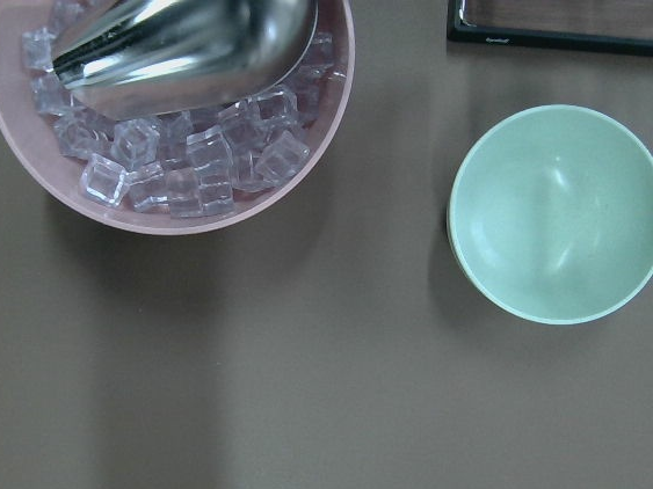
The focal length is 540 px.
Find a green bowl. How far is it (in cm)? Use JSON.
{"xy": [551, 225], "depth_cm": 38.1}
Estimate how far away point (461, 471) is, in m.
0.39
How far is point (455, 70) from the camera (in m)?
0.39
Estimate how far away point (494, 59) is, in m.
0.39
